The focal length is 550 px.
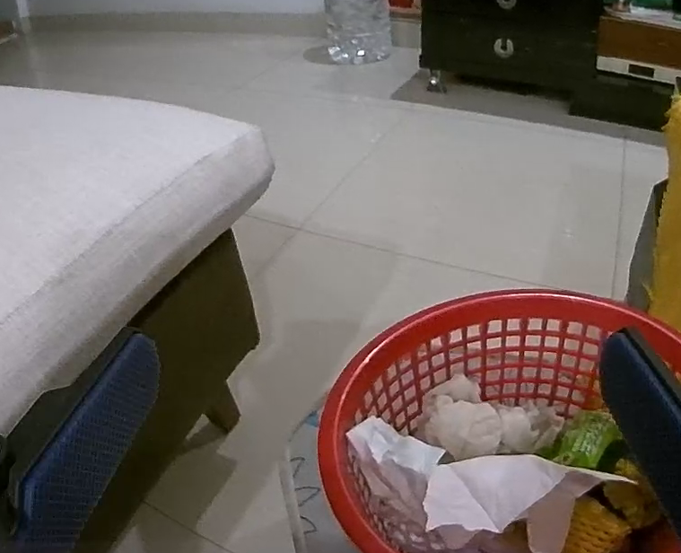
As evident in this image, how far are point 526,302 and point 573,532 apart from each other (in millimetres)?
142

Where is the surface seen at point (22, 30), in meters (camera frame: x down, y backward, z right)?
(-1.480, -2.898, -2.092)

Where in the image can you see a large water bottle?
(356, 9)

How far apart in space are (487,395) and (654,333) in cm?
11.7

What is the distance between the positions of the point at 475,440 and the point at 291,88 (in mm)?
1528

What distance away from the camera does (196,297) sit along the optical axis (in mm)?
518

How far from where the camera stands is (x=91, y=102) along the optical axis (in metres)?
0.530

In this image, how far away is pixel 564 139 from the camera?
50.53 inches

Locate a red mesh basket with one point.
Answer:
(375, 395)

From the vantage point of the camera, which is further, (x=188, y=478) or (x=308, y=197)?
(x=308, y=197)

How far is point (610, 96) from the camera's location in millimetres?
1317

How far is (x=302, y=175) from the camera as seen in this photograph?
1.245m

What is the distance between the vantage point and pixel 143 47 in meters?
2.196

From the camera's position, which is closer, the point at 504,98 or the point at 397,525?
the point at 397,525

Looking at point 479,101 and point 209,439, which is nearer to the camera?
point 209,439

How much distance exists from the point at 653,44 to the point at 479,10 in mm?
488

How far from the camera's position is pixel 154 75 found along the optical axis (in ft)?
6.184

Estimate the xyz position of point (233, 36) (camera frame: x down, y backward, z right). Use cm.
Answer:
(-100.3, -217.4, -46.8)

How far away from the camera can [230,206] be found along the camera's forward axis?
0.482 m

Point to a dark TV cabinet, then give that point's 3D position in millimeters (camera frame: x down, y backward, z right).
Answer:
(554, 27), at (-640, -1272, 564)

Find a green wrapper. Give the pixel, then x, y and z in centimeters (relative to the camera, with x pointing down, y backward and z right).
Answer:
[590, 431], at (9.5, -29.3, 14.2)

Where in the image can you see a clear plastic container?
[311, 494]
